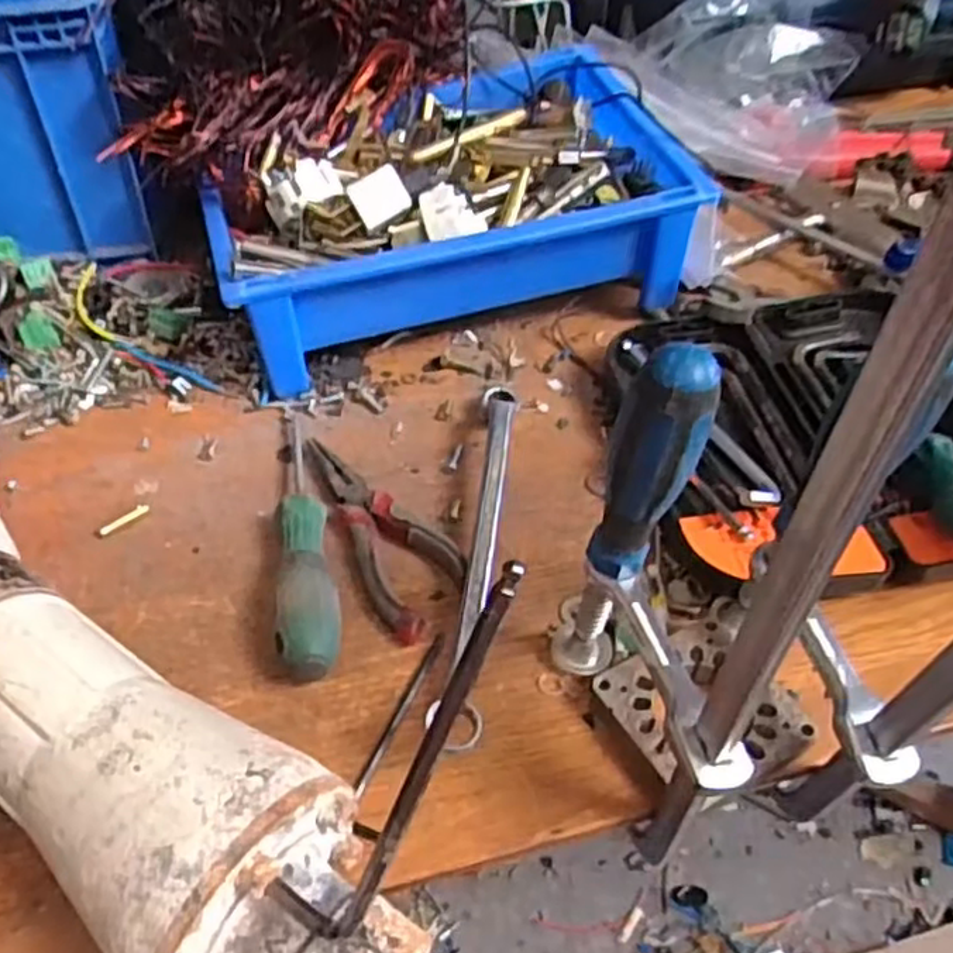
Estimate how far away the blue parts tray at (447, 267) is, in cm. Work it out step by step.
Edges: (219, 294), (708, 175)
Actual span across the view ≈ 35.3 cm
Span in the image = √((708 - 219)² + (294 - 175)²) = 503 px
Focal length ≈ 870 px
Distance = focal length · actual span / span in the image = 870 · 35.3 / 503 = 61.1 cm
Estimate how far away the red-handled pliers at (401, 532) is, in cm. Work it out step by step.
Edges: (306, 442), (463, 585)
Actual span across the view ≈ 11.9 cm
Span in the image = √((463 - 306)² + (585 - 442)²) = 212 px
Distance = focal length · actual span / span in the image = 870 · 11.9 / 212 = 48.8 cm
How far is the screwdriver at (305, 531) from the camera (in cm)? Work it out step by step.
Edges: (297, 415), (297, 681)
Actual span across the view ≈ 14.6 cm
Span in the image = 681 - 415 = 266 px
Distance = focal length · actual span / span in the image = 870 · 14.6 / 266 = 47.8 cm
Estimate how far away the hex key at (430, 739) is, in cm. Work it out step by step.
Edges: (523, 568), (279, 905)
Actual span across the view ≈ 11.5 cm
Span in the image = √((523 - 279)² + (905 - 568)²) = 416 px
Distance = focal length · actual span / span in the image = 870 · 11.5 / 416 = 24.1 cm
